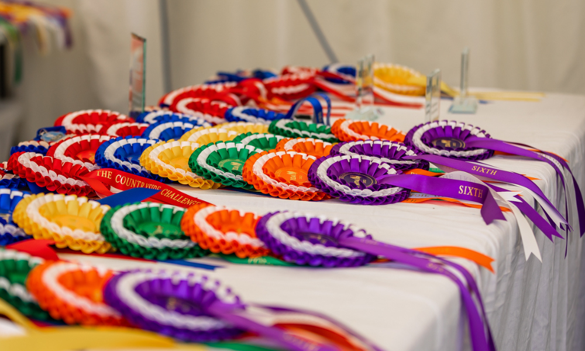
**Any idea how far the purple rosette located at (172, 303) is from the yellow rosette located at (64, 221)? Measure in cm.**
21.1

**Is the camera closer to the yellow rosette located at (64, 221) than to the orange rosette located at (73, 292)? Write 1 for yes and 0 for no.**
0

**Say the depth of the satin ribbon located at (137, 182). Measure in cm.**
93.6

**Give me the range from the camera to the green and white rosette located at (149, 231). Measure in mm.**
769

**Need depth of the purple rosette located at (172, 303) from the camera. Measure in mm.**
625

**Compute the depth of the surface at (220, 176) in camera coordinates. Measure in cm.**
94.0

